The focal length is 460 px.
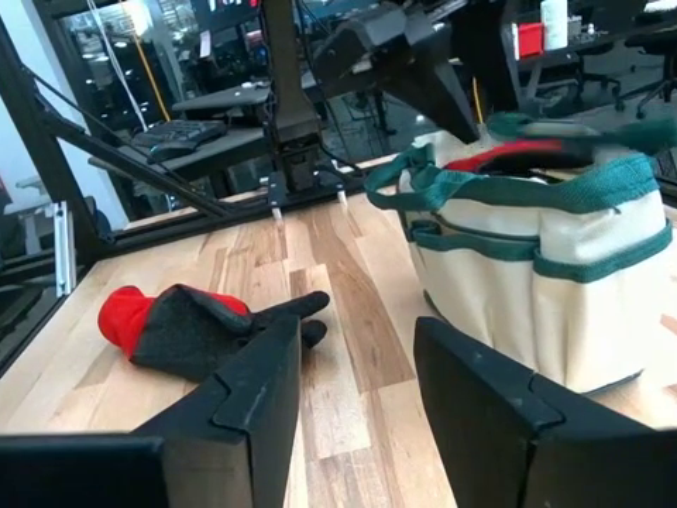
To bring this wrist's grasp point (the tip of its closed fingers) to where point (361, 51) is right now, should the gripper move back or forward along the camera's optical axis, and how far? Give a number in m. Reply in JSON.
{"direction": "forward", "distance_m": 0.129}

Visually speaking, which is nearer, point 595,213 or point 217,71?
point 595,213

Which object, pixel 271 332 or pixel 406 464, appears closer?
pixel 271 332

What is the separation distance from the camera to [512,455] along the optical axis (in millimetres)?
65

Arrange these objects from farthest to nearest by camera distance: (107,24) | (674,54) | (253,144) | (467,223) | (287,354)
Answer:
(674,54)
(107,24)
(253,144)
(467,223)
(287,354)

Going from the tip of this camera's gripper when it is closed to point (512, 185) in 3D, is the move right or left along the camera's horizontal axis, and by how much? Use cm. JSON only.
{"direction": "right", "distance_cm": 8.0}

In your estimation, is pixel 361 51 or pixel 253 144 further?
pixel 253 144

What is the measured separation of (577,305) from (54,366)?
479mm

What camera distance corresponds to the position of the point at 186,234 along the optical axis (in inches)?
28.60

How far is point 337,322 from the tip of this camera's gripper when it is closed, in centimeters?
31.4

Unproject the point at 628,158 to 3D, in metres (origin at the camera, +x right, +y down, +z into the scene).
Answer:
(0.131, -0.043, 0.211)

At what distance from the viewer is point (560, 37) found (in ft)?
7.16

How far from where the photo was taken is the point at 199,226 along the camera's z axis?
0.72 meters

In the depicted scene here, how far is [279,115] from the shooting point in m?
0.65

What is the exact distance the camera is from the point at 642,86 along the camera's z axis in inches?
137.18

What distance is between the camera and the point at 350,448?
0.29 metres

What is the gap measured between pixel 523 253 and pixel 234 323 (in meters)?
0.25

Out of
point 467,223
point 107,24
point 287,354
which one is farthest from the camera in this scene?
point 107,24

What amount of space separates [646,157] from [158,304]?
400mm

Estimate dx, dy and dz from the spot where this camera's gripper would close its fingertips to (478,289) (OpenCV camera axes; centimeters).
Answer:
(7.9, 0.3, 17.2)

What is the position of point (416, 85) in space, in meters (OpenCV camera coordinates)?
(0.048, -0.105, 0.285)

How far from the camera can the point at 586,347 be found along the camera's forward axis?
256 mm

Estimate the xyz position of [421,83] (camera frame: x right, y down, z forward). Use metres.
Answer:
(0.050, -0.104, 0.282)

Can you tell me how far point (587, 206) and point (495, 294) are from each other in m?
0.08

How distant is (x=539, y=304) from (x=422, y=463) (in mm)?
115

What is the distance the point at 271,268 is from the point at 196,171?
0.58 m

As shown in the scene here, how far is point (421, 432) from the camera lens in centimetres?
29.0
